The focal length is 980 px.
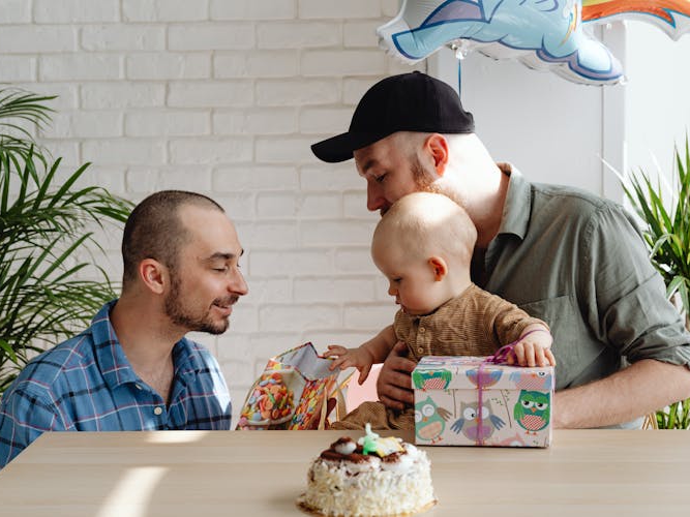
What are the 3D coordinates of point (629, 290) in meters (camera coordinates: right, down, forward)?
(0.53, 0.06, 1.84)

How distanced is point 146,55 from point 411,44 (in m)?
1.69

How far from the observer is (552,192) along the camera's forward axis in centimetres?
199

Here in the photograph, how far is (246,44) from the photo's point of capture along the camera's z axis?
3675 mm

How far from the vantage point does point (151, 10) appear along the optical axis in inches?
146

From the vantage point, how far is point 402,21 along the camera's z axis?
2313mm

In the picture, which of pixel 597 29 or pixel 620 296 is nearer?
pixel 620 296

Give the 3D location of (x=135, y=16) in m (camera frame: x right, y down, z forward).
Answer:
(-0.79, -0.91, 3.70)

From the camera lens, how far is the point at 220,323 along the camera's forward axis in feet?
7.31

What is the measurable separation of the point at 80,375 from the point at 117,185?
1825 millimetres

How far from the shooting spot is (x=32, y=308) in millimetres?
2811

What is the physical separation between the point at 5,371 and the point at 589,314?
2.56 m

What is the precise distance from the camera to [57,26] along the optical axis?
372 centimetres

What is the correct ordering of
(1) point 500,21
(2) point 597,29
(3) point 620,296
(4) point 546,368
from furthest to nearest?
(2) point 597,29
(1) point 500,21
(3) point 620,296
(4) point 546,368

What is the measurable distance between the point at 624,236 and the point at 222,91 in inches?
84.4

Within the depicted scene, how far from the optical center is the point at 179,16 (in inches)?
145

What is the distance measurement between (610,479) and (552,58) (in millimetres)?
1434

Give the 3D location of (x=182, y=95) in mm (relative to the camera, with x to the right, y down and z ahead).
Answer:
(-610, -612, 3708)

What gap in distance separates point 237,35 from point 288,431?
241cm

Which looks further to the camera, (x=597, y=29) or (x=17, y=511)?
(x=597, y=29)

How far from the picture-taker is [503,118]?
3.29 meters

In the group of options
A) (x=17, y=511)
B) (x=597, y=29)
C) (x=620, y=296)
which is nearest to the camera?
(x=17, y=511)

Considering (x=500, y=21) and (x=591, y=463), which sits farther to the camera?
(x=500, y=21)
